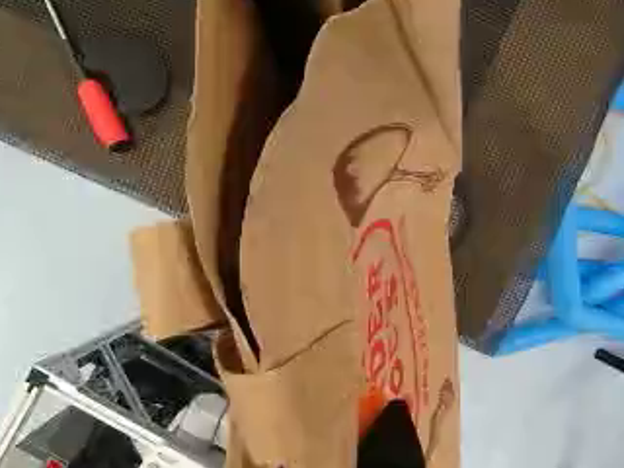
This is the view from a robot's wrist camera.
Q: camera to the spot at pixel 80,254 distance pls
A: About 114.4 cm.
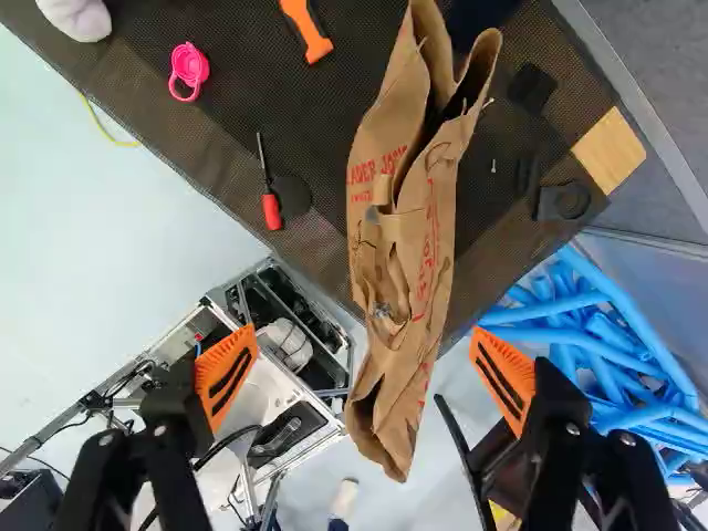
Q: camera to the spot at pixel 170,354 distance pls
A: About 76.4 cm.
